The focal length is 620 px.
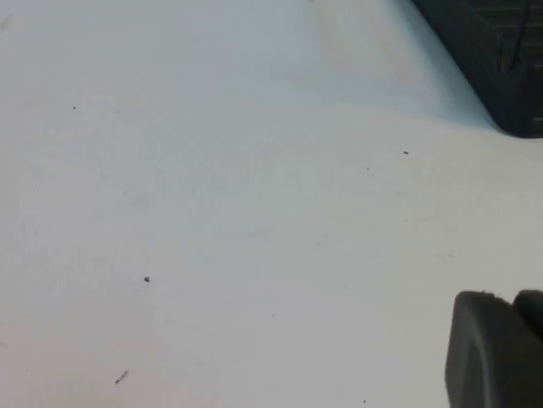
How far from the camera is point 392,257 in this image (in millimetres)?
315

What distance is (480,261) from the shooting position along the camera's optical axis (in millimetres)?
309

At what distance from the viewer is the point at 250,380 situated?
0.265 metres

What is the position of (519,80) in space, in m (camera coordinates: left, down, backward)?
(-0.152, -0.075, -0.385)

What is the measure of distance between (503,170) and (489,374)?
30.1cm

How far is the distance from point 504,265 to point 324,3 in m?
0.342

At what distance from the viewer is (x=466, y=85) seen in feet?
1.440

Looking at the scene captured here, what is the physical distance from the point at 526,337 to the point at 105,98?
41.1 centimetres

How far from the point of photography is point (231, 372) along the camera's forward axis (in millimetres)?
269

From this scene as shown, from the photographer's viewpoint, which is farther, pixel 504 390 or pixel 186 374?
pixel 186 374

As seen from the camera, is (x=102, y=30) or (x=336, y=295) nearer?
(x=336, y=295)

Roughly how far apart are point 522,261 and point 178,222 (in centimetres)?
18.0

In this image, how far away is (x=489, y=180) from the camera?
0.357m

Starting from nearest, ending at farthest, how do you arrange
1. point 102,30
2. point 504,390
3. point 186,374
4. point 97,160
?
point 504,390, point 186,374, point 97,160, point 102,30

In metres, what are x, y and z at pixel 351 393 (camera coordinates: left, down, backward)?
(-0.033, 0.078, -0.258)

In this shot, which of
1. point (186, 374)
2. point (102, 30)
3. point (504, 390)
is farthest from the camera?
point (102, 30)

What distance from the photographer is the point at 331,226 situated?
0.336 meters

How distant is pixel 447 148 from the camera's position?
15.09 inches

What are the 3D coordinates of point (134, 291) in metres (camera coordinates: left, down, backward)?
(0.067, 0.043, -0.309)

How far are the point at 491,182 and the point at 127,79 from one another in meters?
0.278

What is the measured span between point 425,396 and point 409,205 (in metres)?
0.120

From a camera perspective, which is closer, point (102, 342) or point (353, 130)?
point (102, 342)

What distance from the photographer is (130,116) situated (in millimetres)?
437
